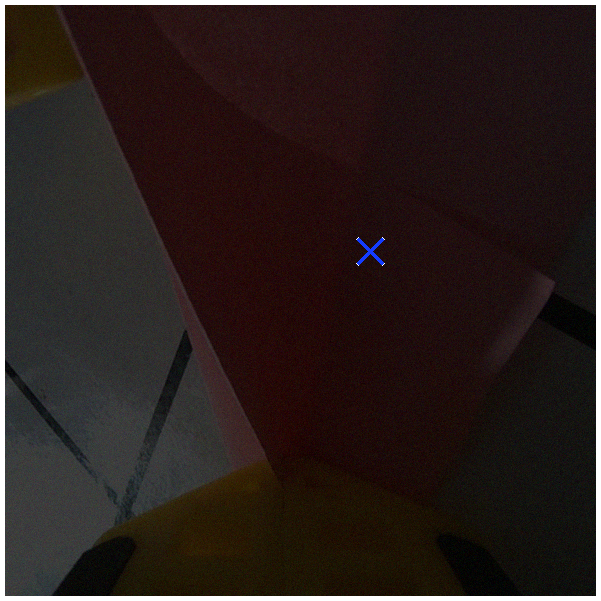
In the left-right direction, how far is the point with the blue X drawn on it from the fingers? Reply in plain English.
For the point with the blue X drawn on it: 1.4 cm to the right.
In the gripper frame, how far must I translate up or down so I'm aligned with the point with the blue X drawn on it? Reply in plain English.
Moving 4.5 cm up aligns it.
